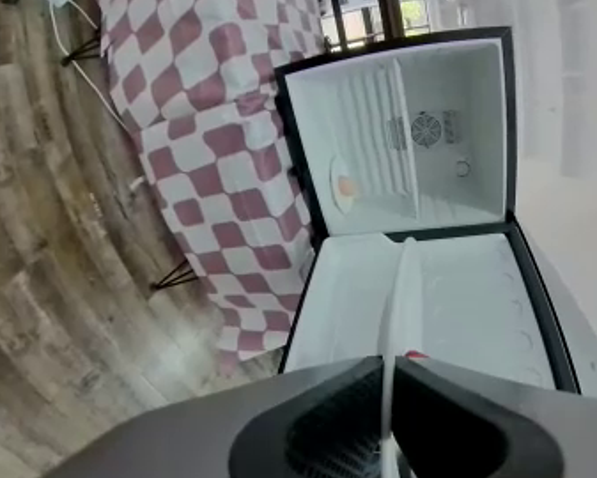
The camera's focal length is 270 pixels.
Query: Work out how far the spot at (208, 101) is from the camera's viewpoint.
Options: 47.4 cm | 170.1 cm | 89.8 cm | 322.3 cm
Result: 47.4 cm
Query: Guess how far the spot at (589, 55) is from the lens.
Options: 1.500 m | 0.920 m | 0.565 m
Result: 1.500 m
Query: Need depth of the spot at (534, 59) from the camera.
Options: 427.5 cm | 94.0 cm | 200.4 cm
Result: 200.4 cm
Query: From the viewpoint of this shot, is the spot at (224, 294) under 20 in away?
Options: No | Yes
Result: No
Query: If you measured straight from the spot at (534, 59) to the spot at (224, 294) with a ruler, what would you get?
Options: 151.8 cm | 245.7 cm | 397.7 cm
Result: 397.7 cm
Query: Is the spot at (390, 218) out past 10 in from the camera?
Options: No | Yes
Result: Yes
